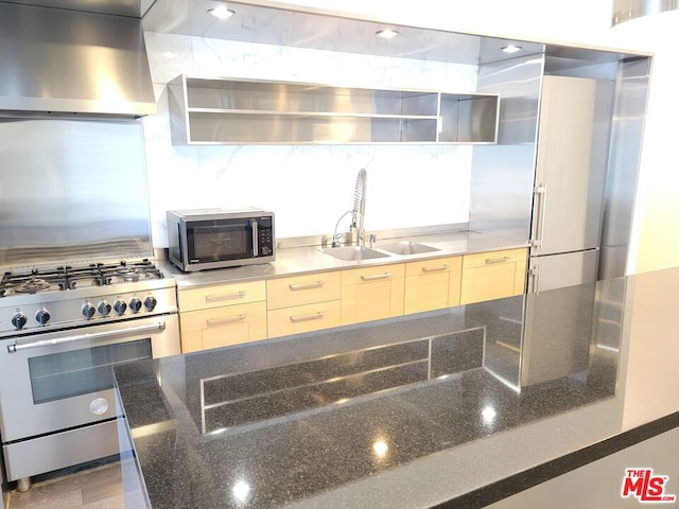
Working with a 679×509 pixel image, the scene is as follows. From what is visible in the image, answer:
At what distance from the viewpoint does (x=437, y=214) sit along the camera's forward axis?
12.9ft

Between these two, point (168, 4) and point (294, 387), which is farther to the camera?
point (168, 4)

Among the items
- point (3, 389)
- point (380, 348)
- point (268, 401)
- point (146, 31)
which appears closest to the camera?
point (268, 401)

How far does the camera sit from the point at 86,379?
239cm

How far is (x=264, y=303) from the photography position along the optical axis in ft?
8.75

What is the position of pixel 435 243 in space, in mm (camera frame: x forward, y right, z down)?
(3582, 679, -79)

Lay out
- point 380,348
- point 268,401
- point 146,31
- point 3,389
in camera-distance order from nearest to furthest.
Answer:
point 268,401, point 380,348, point 3,389, point 146,31

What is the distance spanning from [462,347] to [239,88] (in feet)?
7.32

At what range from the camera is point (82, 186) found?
2770 millimetres

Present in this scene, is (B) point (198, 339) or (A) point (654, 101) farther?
(A) point (654, 101)

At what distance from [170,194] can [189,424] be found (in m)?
2.16

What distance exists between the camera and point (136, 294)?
2.37 meters

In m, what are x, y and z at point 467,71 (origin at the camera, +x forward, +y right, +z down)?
(3.83, 0.97, -1.38)

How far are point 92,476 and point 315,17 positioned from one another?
2.51m

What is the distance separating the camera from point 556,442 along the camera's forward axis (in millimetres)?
1003

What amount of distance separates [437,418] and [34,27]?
258 cm

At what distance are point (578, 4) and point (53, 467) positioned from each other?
4.15 metres

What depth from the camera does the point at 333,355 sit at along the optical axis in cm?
143

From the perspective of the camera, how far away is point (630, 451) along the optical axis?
4.32 ft

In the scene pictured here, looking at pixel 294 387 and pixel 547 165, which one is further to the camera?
pixel 547 165

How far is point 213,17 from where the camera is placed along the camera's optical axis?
8.29 ft

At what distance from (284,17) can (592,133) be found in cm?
237

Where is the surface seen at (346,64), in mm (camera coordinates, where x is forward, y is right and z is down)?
(3354, 46, -1261)
